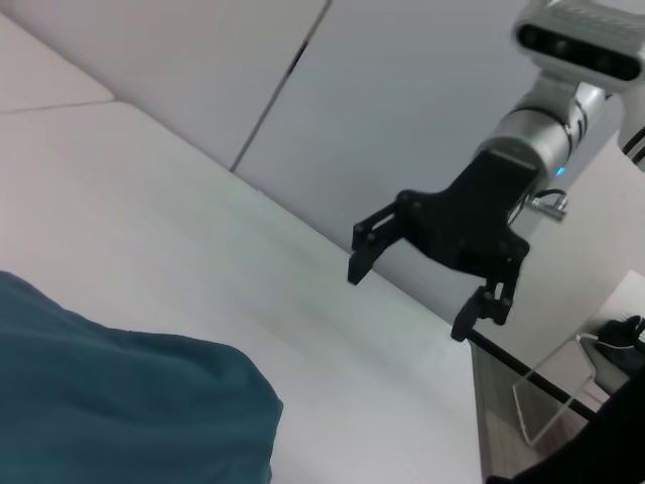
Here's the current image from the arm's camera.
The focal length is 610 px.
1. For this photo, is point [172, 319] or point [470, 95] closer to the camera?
point [172, 319]
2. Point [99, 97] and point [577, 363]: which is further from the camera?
point [577, 363]
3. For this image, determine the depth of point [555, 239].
about 97.9 in
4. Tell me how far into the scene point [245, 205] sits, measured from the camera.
about 30.6 in
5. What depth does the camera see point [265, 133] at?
about 32.4 in
